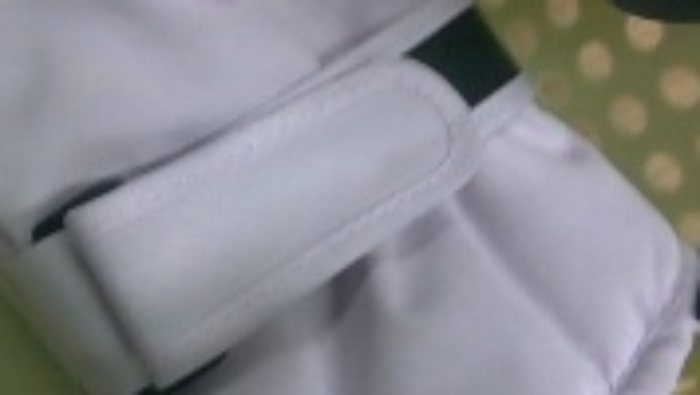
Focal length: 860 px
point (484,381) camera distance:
0.14 meters
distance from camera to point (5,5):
0.12 meters
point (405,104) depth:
0.14 meters
